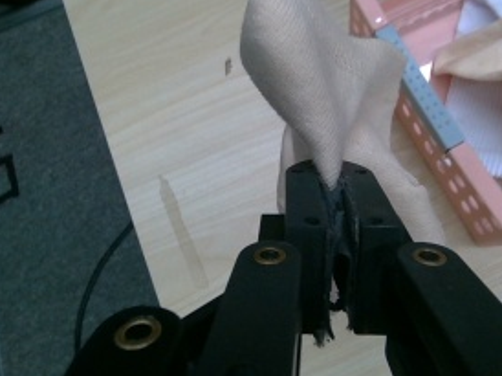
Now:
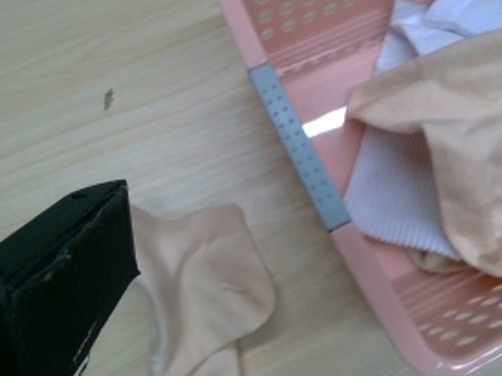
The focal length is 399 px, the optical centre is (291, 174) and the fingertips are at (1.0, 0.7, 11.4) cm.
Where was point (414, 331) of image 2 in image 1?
out of view
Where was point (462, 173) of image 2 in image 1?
out of view
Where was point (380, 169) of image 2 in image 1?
[465, 116]
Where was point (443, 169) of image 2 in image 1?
out of view
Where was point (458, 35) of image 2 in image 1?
out of view
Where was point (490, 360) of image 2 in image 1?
out of view
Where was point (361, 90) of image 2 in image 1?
[447, 50]
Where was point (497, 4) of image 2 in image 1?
out of view
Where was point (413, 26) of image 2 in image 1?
out of view
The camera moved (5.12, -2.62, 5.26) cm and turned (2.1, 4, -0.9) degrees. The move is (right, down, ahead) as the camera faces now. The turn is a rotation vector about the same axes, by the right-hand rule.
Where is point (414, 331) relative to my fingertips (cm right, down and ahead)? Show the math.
Same point in image 1: out of view, so can't triangulate
Depth by eye: about 14.3 cm
Right of the camera = (x - centre x) * depth / focal length = (414 - 291) * 14.3 / 399 = 4.4 cm
Down from the camera = (y - centre y) * depth / focal length = (331 - 174) * 14.3 / 399 = 5.6 cm
Offset = (right, down, depth) - fingertips = (4.4, 5.6, 14.3) - (1.0, 0.7, 11.4) = (3.4, 4.9, 2.9) cm
If I closed now, would that point be between the fingertips? no
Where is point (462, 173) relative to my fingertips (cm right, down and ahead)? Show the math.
Same point in image 1: out of view, so can't triangulate
Depth by eye: about 18.9 cm
Right of the camera = (x - centre x) * depth / focal length = (462 - 291) * 18.9 / 399 = 8.1 cm
Down from the camera = (y - centre y) * depth / focal length = (173 - 174) * 18.9 / 399 = 0.0 cm
Offset = (right, down, depth) - fingertips = (8.1, 0.0, 18.9) - (1.0, 0.7, 11.4) = (7.1, -0.7, 7.5) cm
If I closed now, would that point be between the fingertips? no
